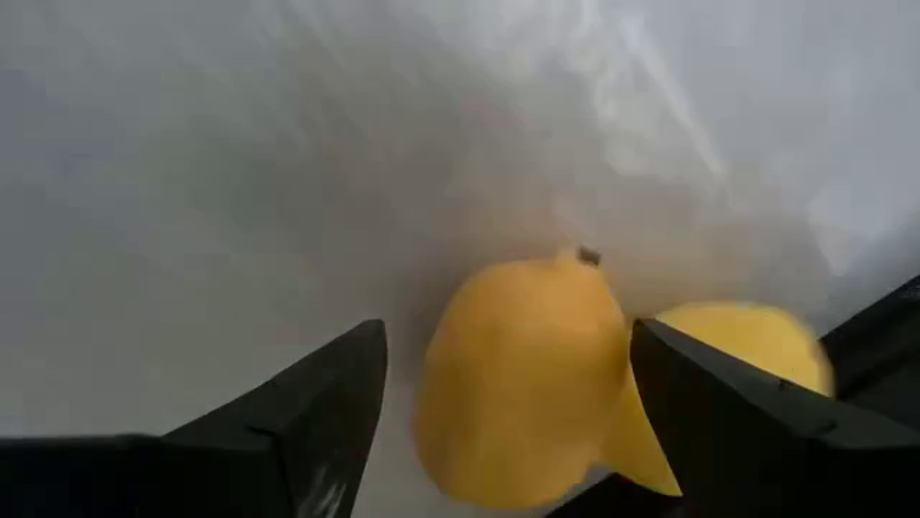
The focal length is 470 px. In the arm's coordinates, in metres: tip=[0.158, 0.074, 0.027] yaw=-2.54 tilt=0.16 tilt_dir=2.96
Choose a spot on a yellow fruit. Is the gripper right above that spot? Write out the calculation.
Yellow fruit: pixel (525, 382)
Where the gripper would land: (509, 341)
Offset right in the image ≈ 0.004 m
Offset up in the image ≈ -0.009 m
Image right, in the arm's axes = (cos(yaw), sin(yaw)) = (cos(-2.54), sin(-2.54)) = (-0.824, -0.566)
Image up, in the arm's axes = (-sin(yaw), cos(yaw)) = (0.566, -0.824)
Move = offset right * image right + offset up * image up = 0.004 * (-0.824, -0.566) + (-0.009) * (0.566, -0.824) = (-0.008, 0.005) m
Target = tip + move = (0.158, 0.074) + (-0.008, 0.005) = (0.150, 0.079) m
Length of the move = sqrt((-0.008)^2 + 0.005^2) = 0.009 m
Lined up (within 0.02 m)? 0.009 < 0.02, so yes
